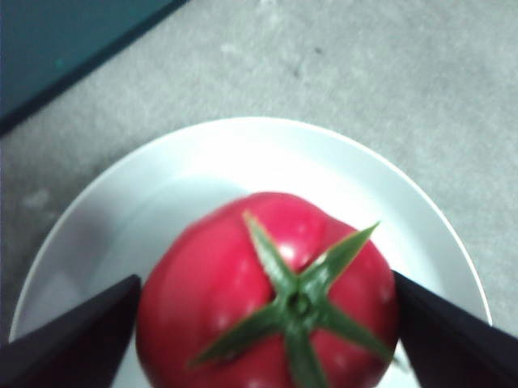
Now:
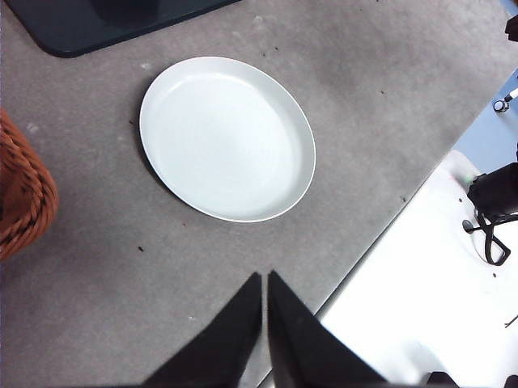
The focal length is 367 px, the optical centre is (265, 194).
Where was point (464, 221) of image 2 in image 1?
out of view
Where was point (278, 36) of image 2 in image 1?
[316, 24]
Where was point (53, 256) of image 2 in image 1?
out of view
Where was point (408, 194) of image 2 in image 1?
out of view
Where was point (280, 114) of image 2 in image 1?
[366, 205]
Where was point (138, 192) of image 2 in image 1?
out of view
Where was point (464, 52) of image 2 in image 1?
out of view
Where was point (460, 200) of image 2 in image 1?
out of view
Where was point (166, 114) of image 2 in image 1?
hidden
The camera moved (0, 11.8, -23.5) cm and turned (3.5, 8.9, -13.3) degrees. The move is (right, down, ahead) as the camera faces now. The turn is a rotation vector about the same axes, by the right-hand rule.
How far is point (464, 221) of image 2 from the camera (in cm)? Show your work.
Match in image 1: out of view, so can't triangulate
Depth ~ 50.0 cm
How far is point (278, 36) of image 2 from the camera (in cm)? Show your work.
Match in image 1: (316, 24)
Lens distortion: small
Without the rotation = (316, 24) rotated by (-3.5, -8.9, 13.3) degrees = (292, 62)
Shift in y = 62 - 36 = 26 px
Pixels from centre = 62 - 194 = -132 px
Depth = (focal length * move down - pixels from centre * move ahead) / shift = (367 * 11.8 - (-132) * (-23.5)) / 26 = (4330.6 - 3102) / 26 = 1228.6 / 26 = 47.3 cm
